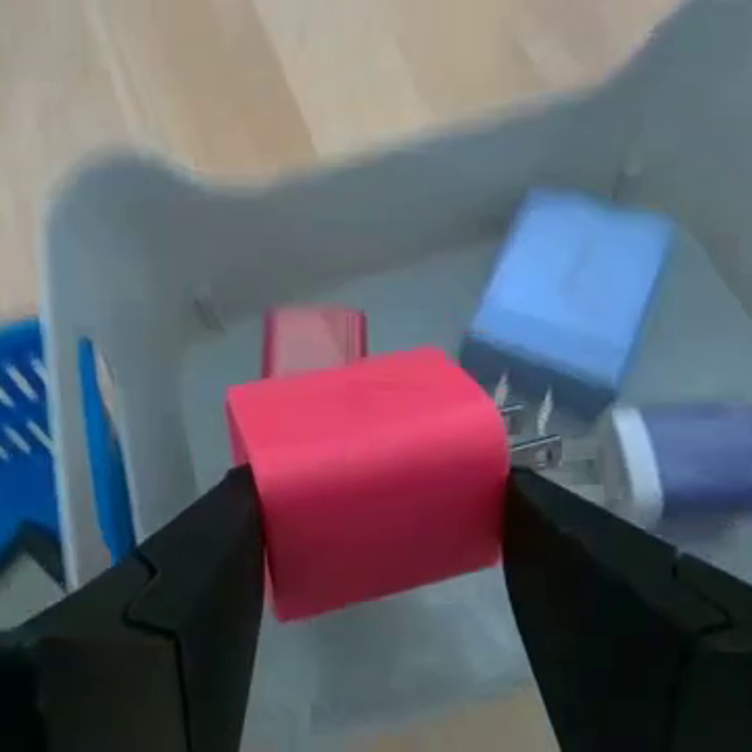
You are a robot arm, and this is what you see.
How far should the jaws open to grab the light-blue cube seen at (x=554, y=331)? Use a full sentence.

To grasp the light-blue cube seen at (x=554, y=331), the gripper must open about 4.1 cm.

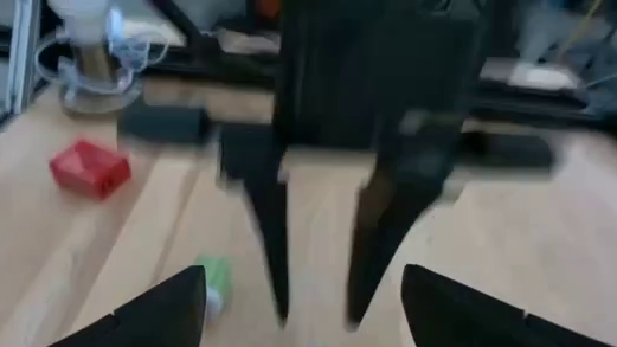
How far should the jaws open to grab the red block seen at (x=89, y=167)? Use a full sentence.

To grasp the red block seen at (x=89, y=167), the gripper must open about 6.5 cm.

